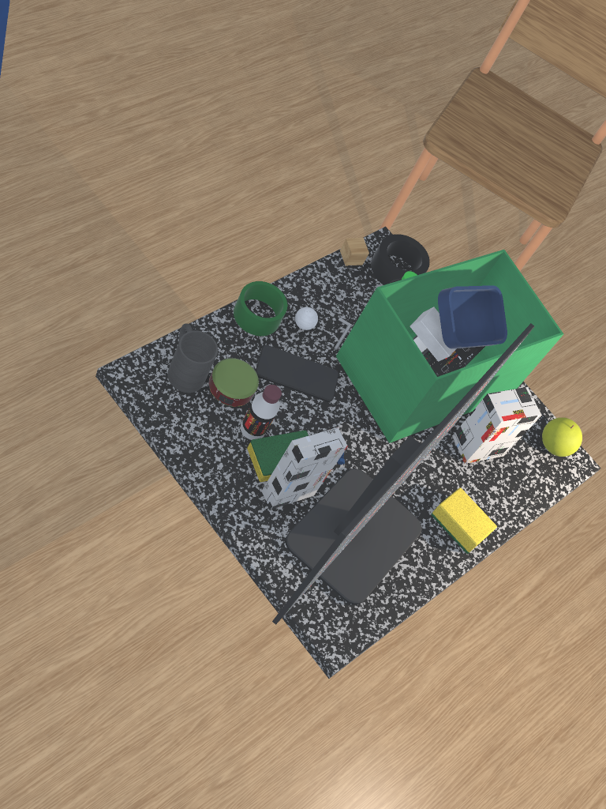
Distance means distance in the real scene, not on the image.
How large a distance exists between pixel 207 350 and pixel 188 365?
0.218ft

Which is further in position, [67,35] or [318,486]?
[67,35]

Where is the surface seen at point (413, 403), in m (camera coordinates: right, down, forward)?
(0.192, -0.002, 2.032)

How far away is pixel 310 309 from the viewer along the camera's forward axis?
218.4 centimetres

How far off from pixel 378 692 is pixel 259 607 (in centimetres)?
34.2

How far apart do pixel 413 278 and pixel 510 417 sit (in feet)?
0.98

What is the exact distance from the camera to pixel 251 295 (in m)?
2.19

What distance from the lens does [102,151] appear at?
335.5 centimetres

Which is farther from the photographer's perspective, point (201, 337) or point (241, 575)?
point (241, 575)

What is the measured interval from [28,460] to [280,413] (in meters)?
0.93

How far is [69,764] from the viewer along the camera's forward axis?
2.44 meters

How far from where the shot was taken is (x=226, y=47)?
374.6cm

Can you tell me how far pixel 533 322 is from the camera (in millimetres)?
2154

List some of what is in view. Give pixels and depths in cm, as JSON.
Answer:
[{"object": "bottle", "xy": [261, 412], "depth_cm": 197.3}]

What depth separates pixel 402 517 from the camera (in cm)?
204.5

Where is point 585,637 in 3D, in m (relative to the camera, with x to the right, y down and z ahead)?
(0.728, 0.601, 3.000)

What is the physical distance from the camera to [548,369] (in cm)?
344.8

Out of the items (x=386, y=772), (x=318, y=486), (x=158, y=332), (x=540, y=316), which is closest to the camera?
(x=318, y=486)
